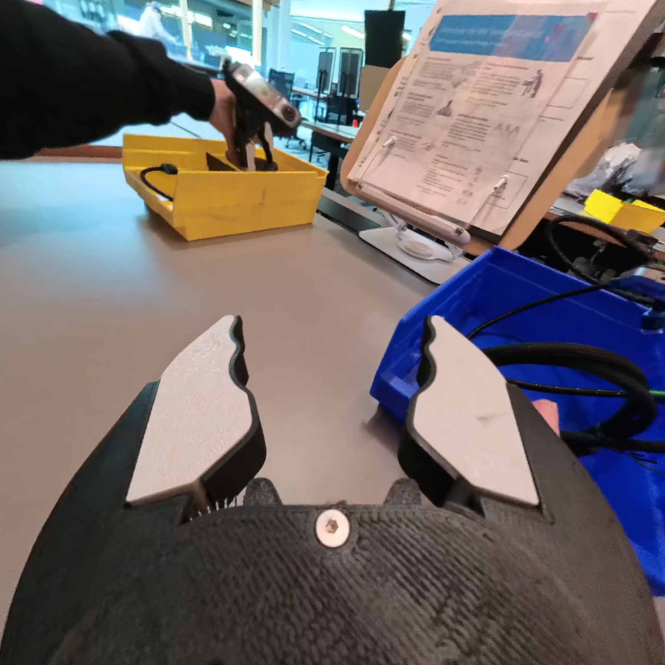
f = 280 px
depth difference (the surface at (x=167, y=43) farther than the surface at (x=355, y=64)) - 1569mm
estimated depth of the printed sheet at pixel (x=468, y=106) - 414mm
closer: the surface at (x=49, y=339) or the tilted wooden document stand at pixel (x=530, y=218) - The surface at (x=49, y=339)
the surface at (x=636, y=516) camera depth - 201mm
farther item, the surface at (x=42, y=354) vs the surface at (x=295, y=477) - The surface at (x=42, y=354)
